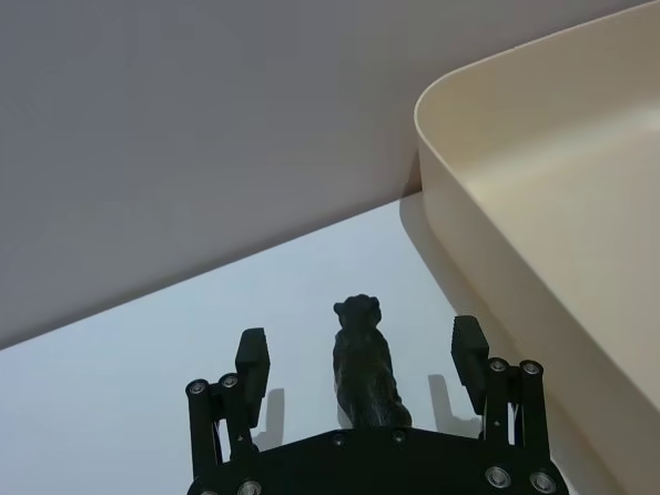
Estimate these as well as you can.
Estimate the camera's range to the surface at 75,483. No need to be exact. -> About 20 centimetres from the camera.
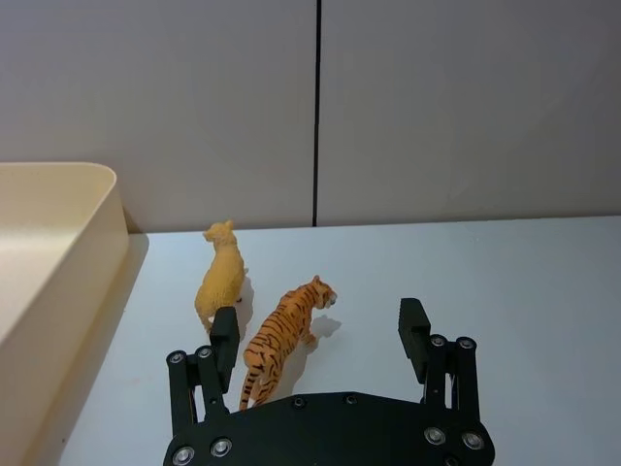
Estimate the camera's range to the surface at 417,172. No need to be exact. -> About 40 centimetres from the camera.
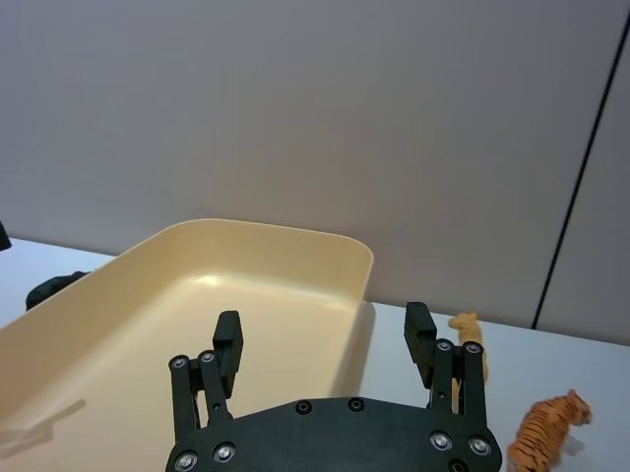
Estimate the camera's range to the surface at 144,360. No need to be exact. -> About 37 centimetres from the camera.
